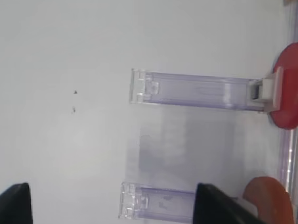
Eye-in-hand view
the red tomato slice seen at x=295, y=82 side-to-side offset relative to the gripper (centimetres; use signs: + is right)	16.1
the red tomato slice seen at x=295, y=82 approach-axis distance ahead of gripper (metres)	0.170
